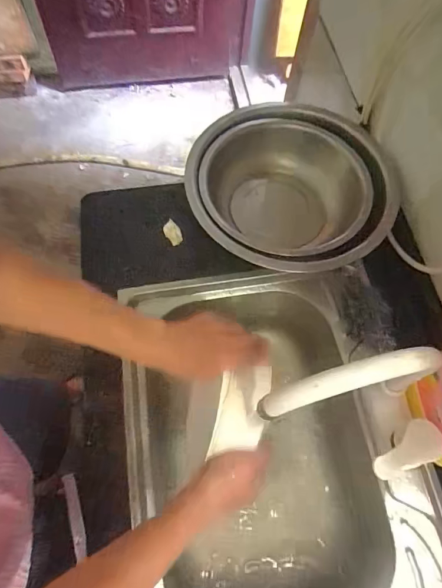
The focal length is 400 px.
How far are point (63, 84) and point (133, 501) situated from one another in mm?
1768

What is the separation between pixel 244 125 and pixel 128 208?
25.5 cm

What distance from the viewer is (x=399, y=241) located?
2.059 feet

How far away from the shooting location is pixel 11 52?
149.1cm

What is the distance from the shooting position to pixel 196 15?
1.572 m

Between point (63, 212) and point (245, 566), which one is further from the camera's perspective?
point (63, 212)

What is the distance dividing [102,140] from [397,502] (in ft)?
5.808

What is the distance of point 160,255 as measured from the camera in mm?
740

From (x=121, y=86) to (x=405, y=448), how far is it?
1.815 metres

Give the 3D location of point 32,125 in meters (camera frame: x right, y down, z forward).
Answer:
(-0.857, -0.765, 1.802)

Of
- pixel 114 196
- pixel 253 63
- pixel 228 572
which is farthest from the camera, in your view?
pixel 253 63

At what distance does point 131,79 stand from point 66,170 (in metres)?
0.530

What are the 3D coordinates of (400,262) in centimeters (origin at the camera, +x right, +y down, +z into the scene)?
(29.1, -5.2, 64.9)

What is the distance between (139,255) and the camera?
746 mm

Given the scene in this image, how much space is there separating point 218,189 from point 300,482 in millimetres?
532

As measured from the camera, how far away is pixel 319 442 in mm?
671

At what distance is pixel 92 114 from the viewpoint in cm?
171.9

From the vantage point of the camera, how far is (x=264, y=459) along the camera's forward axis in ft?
1.678

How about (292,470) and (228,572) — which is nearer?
(228,572)

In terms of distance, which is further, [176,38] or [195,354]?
[176,38]

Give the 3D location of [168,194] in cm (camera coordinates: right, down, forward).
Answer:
(-9.4, -17.8, 71.3)

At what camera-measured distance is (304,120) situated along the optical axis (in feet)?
2.314

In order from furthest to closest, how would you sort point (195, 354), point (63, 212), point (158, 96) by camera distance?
point (158, 96)
point (63, 212)
point (195, 354)
